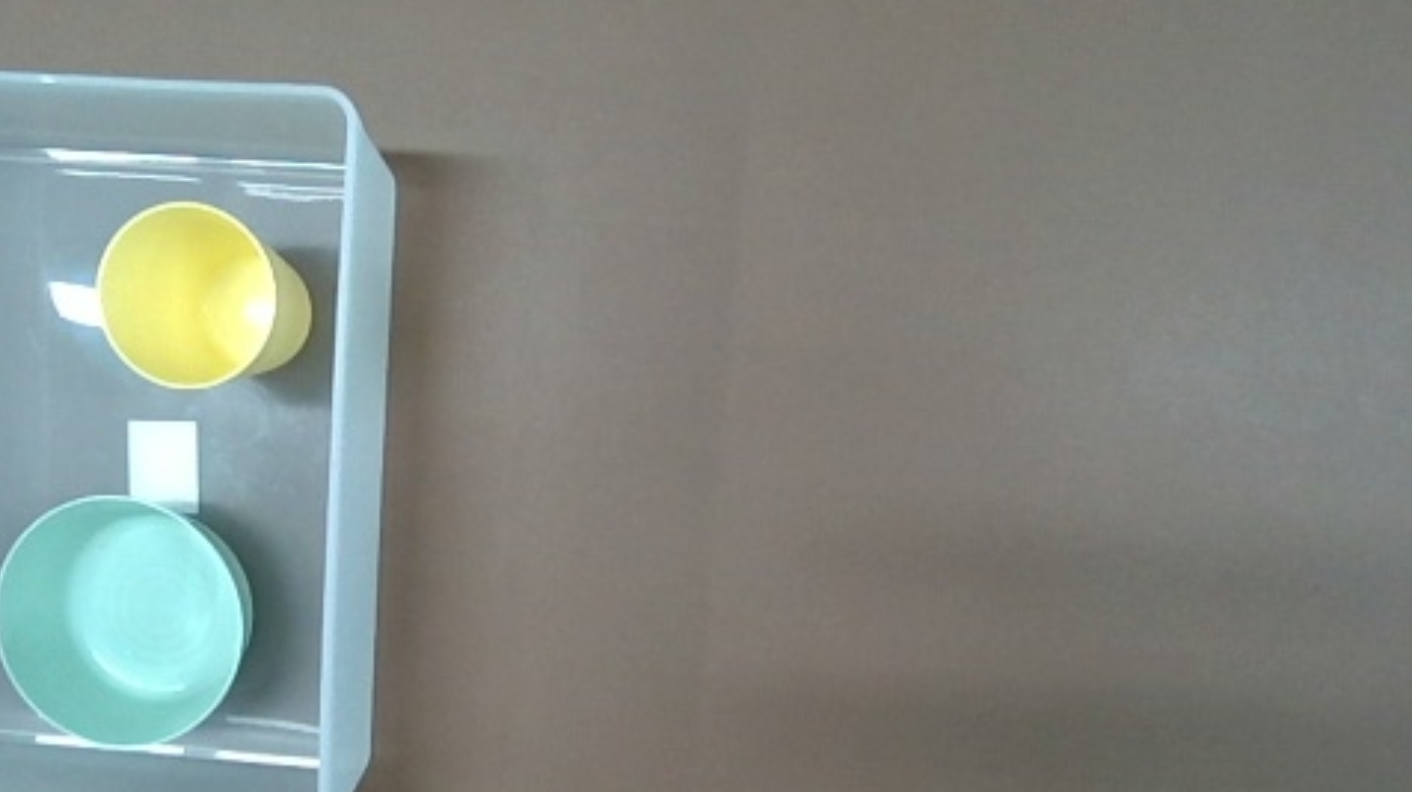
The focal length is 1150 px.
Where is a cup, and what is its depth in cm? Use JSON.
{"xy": [206, 307], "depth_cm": 55.6}
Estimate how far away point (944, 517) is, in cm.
55.4
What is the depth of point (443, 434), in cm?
56.3
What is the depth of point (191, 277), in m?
0.538
